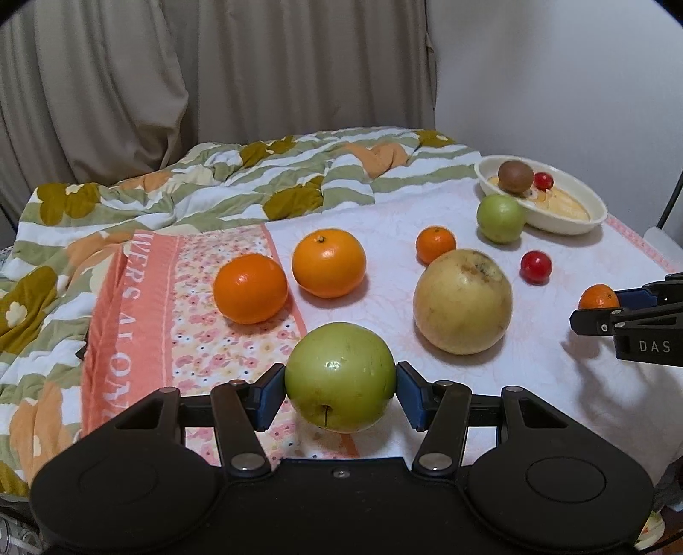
Query: Is the small orange at pixel (250, 287) too wide for the robot's fingers, which open to 7.7 cm? Reply YES or NO.
Result: NO
Query: Using the small orange at pixel (250, 287) as the anchor, which vertical direction in the image is the green apple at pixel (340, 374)? Answer up or down.
Result: Down
Query: Is the small orange at pixel (250, 287) at a smaller or larger distance from the camera than the green apple? Say closer or farther.
Result: Farther
Query: The green apple wider than 10 cm? Reply YES or NO.
Result: NO
